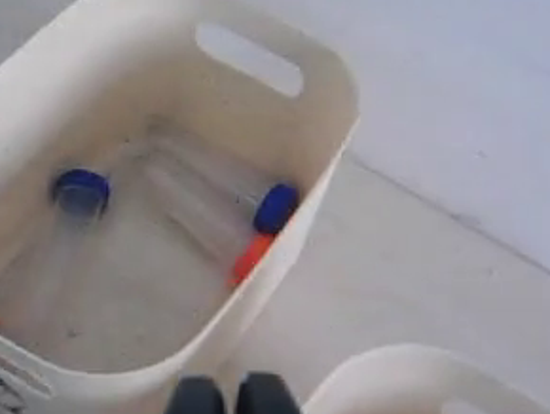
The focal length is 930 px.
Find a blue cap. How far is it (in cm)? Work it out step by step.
Location: (283, 196)
Edge pixels: (259, 233), (291, 185)
Apparent span = √((291 - 259)² + (233 - 185)²) = 58 px
Physical span ≈ 4.0 cm
Distance = focal length · physical span / apparent span = 930 · 4.0 / 58 = 64.1 cm
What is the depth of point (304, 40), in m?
0.54
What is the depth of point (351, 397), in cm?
44.4
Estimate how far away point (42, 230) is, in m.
0.61
